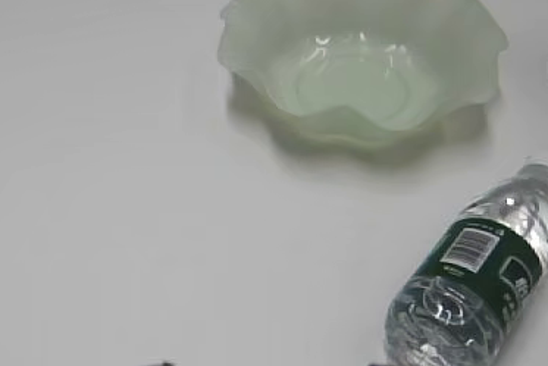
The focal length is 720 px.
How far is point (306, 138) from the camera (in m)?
0.529
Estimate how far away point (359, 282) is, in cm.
44.7
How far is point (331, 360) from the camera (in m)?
0.409
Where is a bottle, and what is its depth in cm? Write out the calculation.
Position in the image: (450, 319)
Opposite edges: (441, 240), (529, 291)
Span in the image = √((529 - 441)² + (291 - 240)²) = 102 px
True span ≈ 5.3 cm
Depth = focal length × true span / span in the image = 720 × 5.3 / 102 = 37.4 cm
